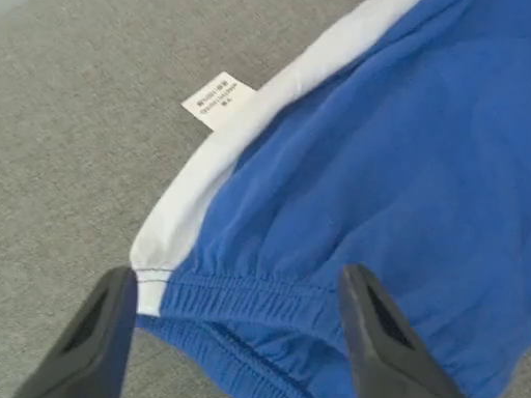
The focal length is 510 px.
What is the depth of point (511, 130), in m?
0.198
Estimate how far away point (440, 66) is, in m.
0.215
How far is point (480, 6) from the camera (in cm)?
22.8
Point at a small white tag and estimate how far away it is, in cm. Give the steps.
Position in the image: (221, 98)
Opposite edges: (197, 118), (238, 81)
Size in the image = sqrt((238 - 197)^2 + (118 - 81)^2) = 55 px
Actual size: about 2.9 cm
Depth = focal length * actual size / size in the image = 510 * 2.9 / 55 = 26.9 cm
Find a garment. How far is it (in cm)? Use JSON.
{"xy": [432, 155], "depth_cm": 19.4}
